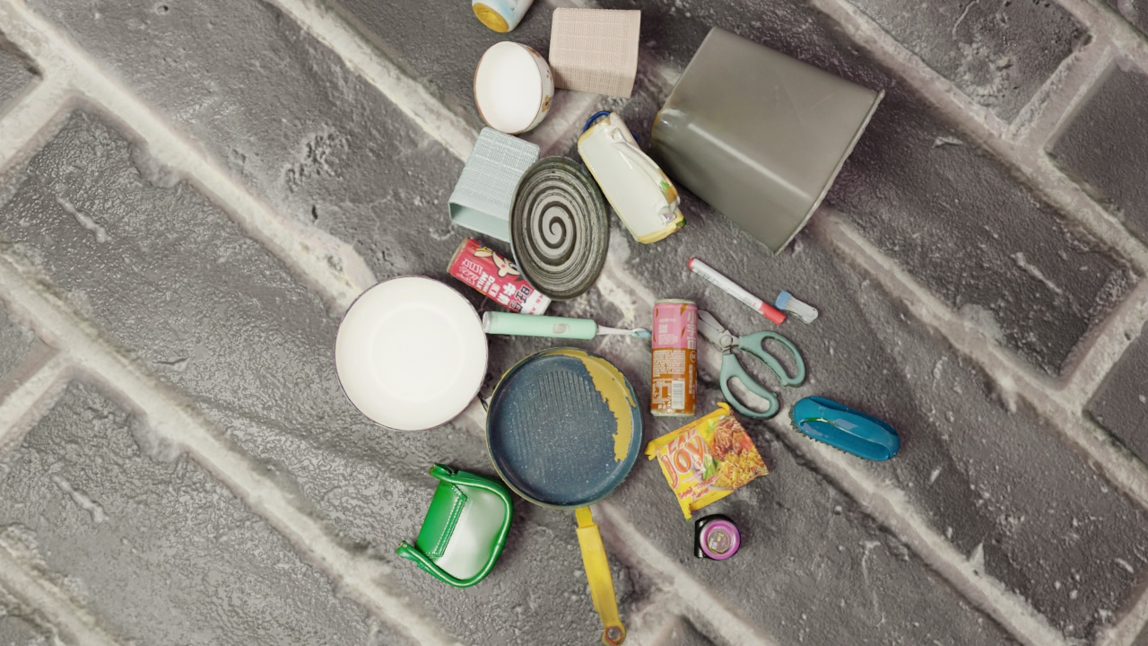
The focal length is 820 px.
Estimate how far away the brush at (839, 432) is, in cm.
104.3
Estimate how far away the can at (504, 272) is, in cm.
103.9
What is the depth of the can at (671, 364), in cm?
104.3
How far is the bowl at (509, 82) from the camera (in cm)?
105.7
